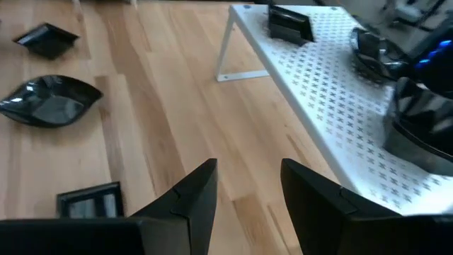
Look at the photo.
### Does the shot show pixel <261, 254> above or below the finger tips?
Pixel <261, 254> appears below the finger tips in the shot.

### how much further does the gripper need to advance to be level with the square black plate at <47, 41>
290 mm more.

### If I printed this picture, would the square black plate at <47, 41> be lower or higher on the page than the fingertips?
The square black plate at <47, 41> is higher in the picture.

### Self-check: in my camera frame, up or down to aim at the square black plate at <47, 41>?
Move the hand up.

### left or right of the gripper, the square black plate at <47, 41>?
left

